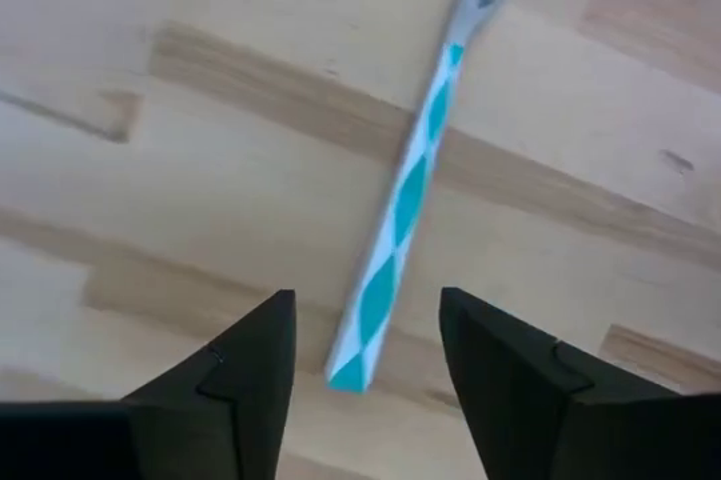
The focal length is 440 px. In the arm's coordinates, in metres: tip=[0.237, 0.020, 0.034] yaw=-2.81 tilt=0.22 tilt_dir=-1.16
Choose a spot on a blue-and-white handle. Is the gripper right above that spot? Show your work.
Blue-and-white handle: at (357, 347)
Spot straight below the gripper: (368, 274)
Gap right in the picture ≈ -0.003 m
Gap up in the picture ≈ -0.027 m
Picture right, in the arm's axes = (cos(yaw), sin(yaw)) = (cos(-2.81), sin(-2.81)) = (-0.946, -0.326)
Picture up, in the arm's axes = (-sin(yaw), cos(yaw)) = (0.326, -0.946)
Move = gap right × picture right + gap up × picture up = -0.003 × (-0.946, -0.326) + (-0.027) × (0.326, -0.946) = (-0.006, 0.027) m
New position = tip + move = (0.237, 0.020) + (-0.006, 0.027) = (0.231, 0.047) m
Distance to move = √((-0.006)² + 0.027²) = 0.028 m
Lined up (within 0.02 m)? 0.028 ≥ 0.02, so no
